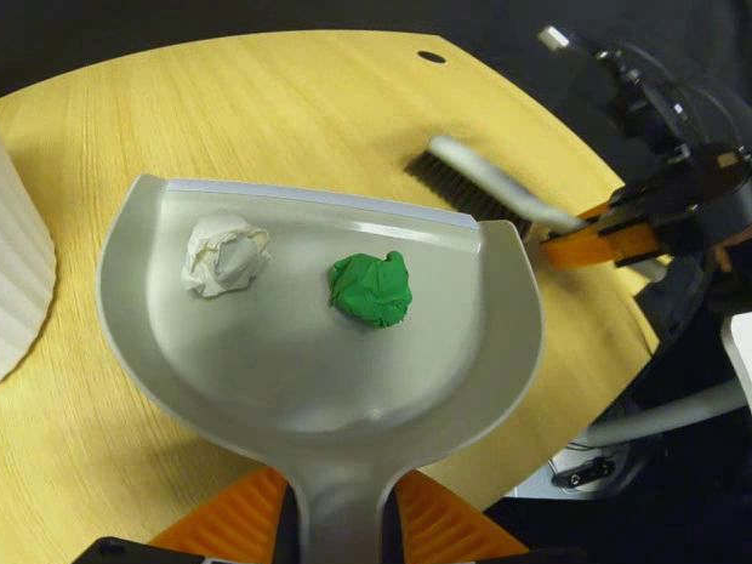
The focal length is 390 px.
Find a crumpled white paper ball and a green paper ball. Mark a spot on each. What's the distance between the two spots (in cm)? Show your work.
Crumpled white paper ball: pixel (222, 254), depth ≈ 16.5 cm
Green paper ball: pixel (371, 288), depth ≈ 17.1 cm
Offset in the image plane ≈ 6.8 cm
Depth offset = 17.1 - 16.5 = 0.6 cm
Distance = √(offset in the image plane² + depth offset²) = √(6.8² + 0.6²) = 6.8 cm
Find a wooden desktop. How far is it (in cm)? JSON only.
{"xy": [238, 95], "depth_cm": 35.7}
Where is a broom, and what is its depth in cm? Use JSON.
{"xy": [486, 182], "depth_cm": 28.0}
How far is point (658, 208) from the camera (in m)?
0.179
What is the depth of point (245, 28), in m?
0.416
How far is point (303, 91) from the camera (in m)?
0.376
